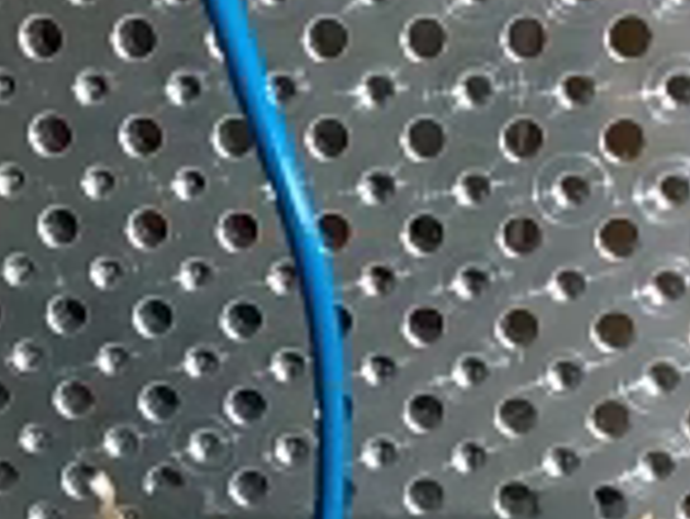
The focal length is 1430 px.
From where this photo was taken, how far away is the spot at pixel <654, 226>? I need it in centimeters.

About 29.5 centimeters.

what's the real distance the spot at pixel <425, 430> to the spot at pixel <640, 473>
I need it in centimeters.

About 4.8 centimeters.

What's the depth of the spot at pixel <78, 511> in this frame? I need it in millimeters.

About 332 millimeters.

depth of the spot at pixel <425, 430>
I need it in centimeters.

About 31.4 centimeters.

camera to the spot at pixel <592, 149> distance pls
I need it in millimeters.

About 292 millimeters.

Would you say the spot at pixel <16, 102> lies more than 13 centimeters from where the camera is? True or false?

True.

